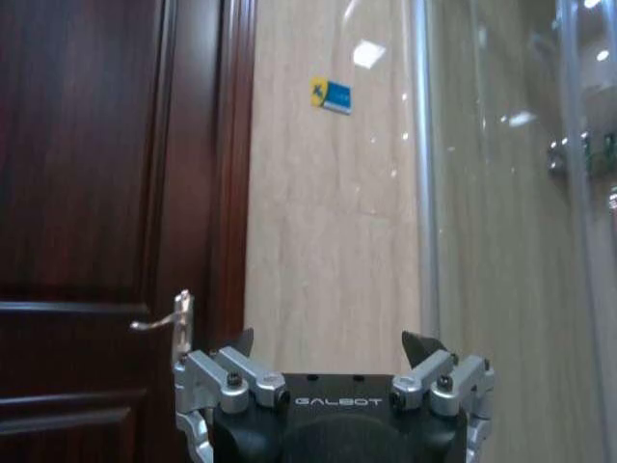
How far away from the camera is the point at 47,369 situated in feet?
1.982

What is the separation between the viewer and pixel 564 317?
3.534ft

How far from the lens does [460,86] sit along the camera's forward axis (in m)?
1.030

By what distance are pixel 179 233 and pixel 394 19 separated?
2.551 ft

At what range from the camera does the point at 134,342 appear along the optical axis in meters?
0.663

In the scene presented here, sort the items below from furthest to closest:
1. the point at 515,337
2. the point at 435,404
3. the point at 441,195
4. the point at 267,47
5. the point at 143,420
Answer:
the point at 515,337 > the point at 441,195 > the point at 267,47 > the point at 143,420 > the point at 435,404

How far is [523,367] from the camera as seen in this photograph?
97.6cm

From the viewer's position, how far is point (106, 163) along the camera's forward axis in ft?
2.280

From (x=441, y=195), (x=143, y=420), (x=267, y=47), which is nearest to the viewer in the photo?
(x=143, y=420)

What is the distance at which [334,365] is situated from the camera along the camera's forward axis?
28.90 inches

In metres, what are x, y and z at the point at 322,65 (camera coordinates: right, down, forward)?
(0.031, -0.339, 0.836)

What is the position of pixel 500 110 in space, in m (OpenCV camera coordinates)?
(0.672, -0.330, 1.103)

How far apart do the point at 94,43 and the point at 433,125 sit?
87.9 cm

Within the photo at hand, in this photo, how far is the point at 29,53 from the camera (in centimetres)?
66.8

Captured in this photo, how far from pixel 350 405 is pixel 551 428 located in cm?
121.4

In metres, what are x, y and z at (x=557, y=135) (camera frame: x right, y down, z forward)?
(0.961, -0.289, 1.211)

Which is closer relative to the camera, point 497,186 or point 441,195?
point 441,195

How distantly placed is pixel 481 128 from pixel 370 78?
1.441 ft

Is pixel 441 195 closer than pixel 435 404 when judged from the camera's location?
No

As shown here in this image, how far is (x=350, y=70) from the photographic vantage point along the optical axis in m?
0.867

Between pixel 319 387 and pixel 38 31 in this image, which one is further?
pixel 38 31

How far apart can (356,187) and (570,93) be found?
3.617 ft

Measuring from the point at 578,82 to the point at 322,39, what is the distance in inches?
45.22
